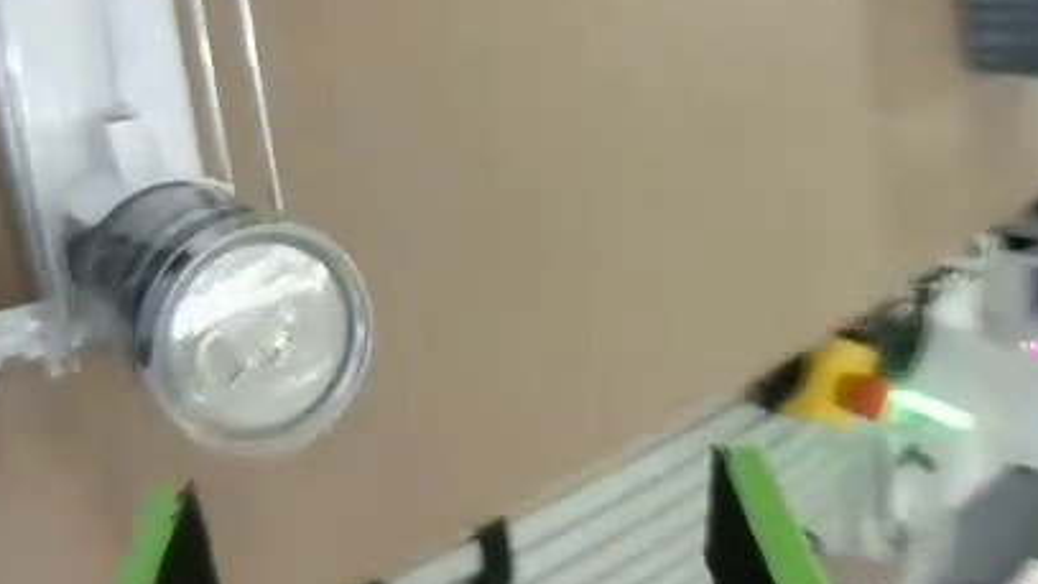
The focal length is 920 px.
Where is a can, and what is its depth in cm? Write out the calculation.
Location: (241, 309)
Opposite edges: (136, 372), (331, 242)
Span in pixels = √((331 - 136)² + (372 - 242)²) = 234 px
Actual span ≈ 5.5 cm
Depth = focal length × actual span / span in pixels = 920 × 5.5 / 234 = 21.6 cm
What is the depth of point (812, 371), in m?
0.72
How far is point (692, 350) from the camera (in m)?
0.50
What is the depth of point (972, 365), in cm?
80.6
